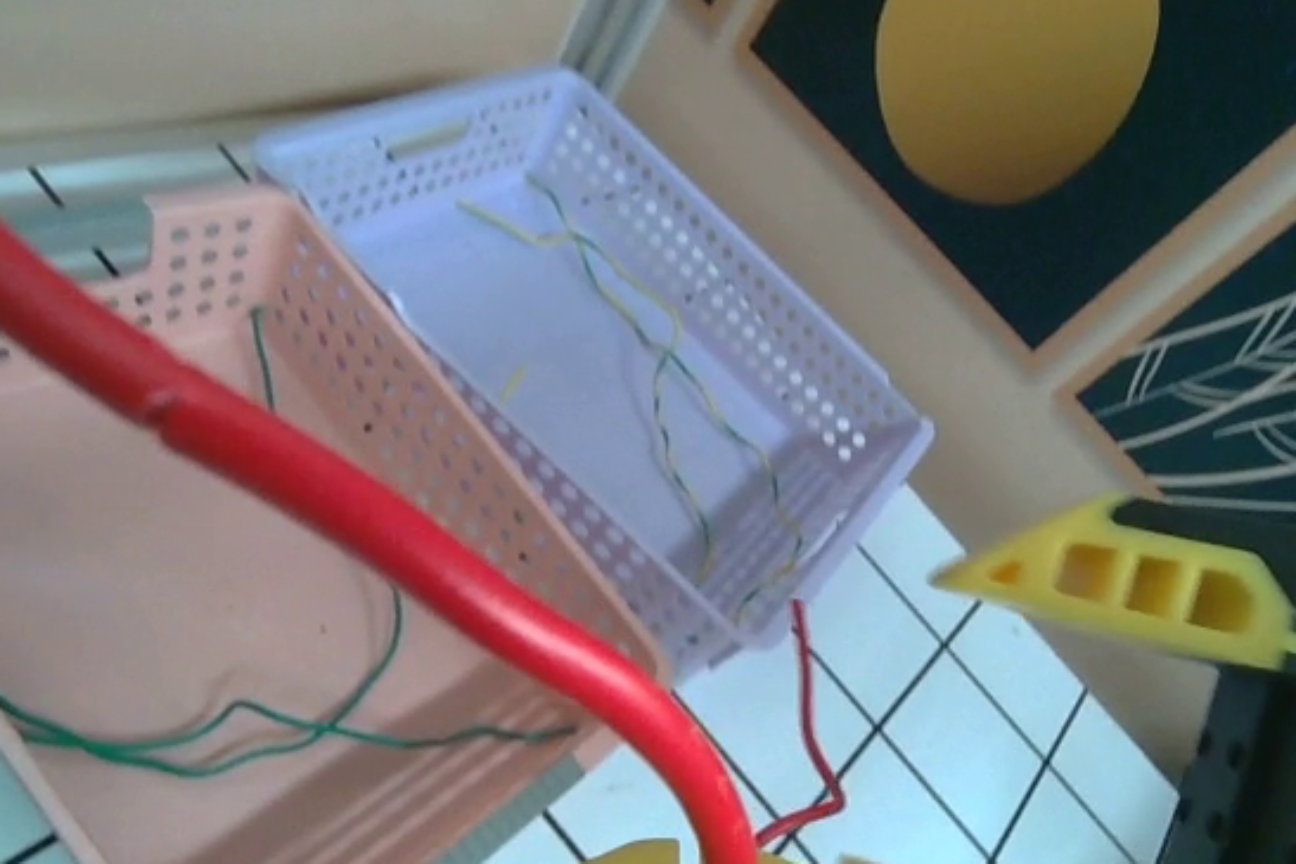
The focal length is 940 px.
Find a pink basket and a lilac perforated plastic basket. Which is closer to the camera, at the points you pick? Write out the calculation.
Pink basket: pixel (136, 592), depth ≈ 38.0 cm
Lilac perforated plastic basket: pixel (546, 360), depth ≈ 56.6 cm
Comparison: 38.0 < 56.6
Answer: pink basket
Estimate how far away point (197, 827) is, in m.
0.348
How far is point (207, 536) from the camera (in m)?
0.407
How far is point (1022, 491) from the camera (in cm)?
70.6
